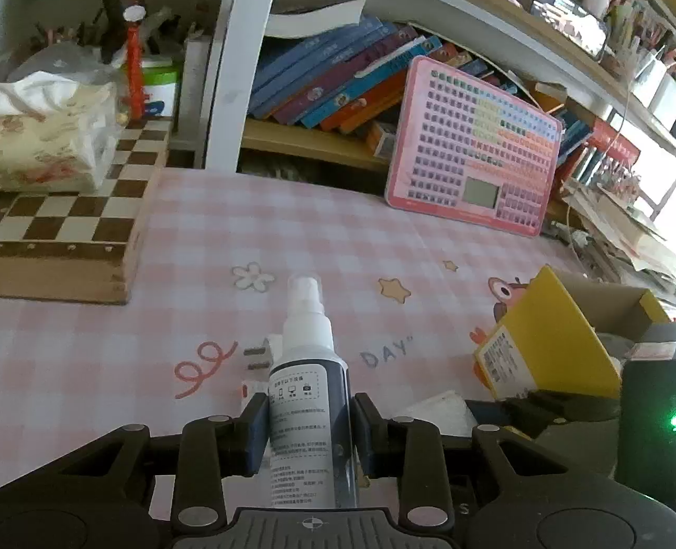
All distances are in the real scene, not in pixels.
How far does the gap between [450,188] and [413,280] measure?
199 mm

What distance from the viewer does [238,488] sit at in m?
0.204

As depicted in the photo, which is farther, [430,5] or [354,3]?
[430,5]

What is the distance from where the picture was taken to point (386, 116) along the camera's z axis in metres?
0.545

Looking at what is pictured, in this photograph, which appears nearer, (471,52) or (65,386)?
(65,386)

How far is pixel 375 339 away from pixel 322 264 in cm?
9.8

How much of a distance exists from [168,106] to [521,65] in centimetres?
66.0

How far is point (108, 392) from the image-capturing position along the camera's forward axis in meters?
0.219

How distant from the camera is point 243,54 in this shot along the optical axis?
0.371 metres

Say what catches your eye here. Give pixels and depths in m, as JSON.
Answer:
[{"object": "floral tissue pack", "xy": [48, 137], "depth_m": 0.232}, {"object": "wooden chessboard case", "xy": [67, 223], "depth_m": 0.253}, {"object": "pink-checked desk cover", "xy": [313, 228], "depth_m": 0.427}, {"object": "pink keyboard-style toy tablet", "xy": [475, 147], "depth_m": 0.532}]

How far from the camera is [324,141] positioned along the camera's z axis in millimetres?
527

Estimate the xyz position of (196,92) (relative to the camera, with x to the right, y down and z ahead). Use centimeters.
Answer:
(-18.0, -24.3, 45.1)

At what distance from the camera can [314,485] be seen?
0.110 metres

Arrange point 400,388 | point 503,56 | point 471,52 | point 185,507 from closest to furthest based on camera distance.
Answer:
point 185,507, point 400,388, point 471,52, point 503,56

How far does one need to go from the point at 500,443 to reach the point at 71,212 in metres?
0.327

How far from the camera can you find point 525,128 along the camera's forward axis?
55.0 centimetres

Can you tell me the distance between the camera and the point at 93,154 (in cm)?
26.2

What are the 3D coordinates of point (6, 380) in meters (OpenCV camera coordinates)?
(-0.229, 0.068, 0.191)
